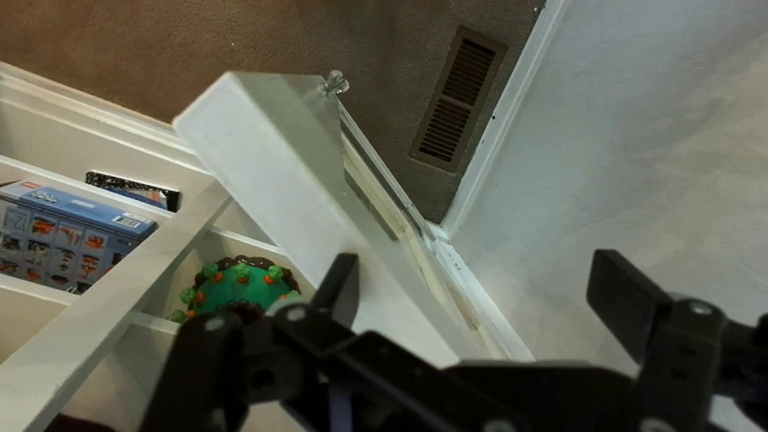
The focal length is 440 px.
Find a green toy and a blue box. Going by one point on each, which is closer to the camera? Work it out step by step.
Green toy: at (241, 282), depth ≈ 70.5 cm
Blue box: at (70, 236), depth ≈ 63.5 cm
Compare the depths: 63.5 < 70.5
Answer: blue box
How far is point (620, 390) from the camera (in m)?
0.09
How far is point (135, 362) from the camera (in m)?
0.46
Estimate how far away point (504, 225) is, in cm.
93.3
